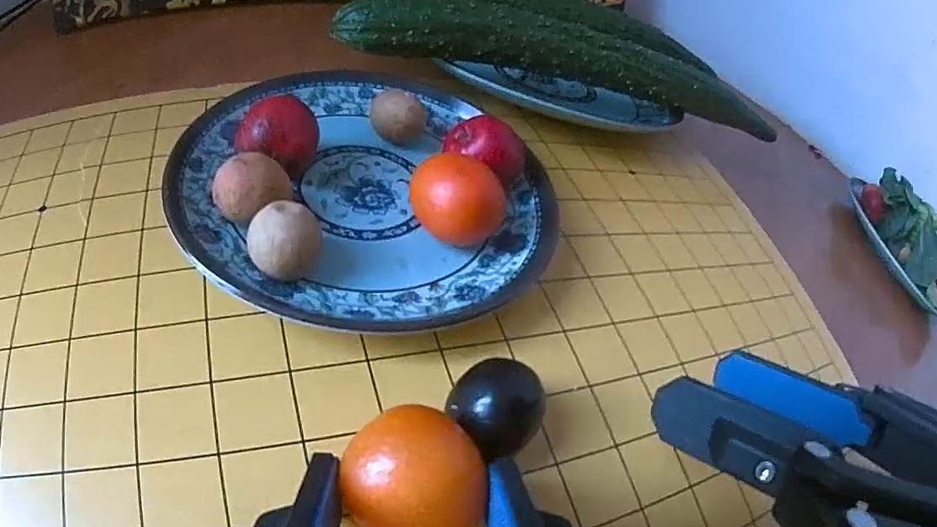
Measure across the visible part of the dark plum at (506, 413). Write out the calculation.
Actual size ≈ 2.4 cm
Edge pixels: (470, 367), (529, 441)
Apparent size = √((529 - 470)² + (441 - 367)²) = 95 px
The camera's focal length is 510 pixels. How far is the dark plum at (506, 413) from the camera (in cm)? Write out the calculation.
Distance = focal length · actual size / apparent size = 510 · 2.4 / 95 = 12.9 cm
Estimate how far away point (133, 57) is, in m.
0.24
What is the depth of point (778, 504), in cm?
8.8
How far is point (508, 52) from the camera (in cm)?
21.5
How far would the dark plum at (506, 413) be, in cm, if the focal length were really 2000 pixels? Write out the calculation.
Distance = focal length · actual size / apparent size = 2000 · 2.4 / 95 = 50.5 cm
